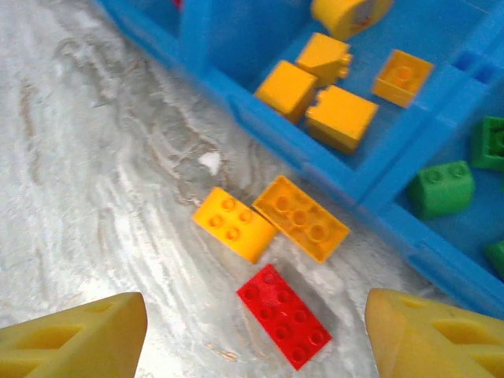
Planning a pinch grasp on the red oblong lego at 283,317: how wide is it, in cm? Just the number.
3.1
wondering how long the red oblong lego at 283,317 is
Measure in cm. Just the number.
6.3
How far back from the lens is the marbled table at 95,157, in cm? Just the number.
28.1
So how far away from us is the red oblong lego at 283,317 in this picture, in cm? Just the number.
20.3
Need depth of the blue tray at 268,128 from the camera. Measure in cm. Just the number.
20.9
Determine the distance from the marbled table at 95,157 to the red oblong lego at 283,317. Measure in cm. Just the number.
21.5
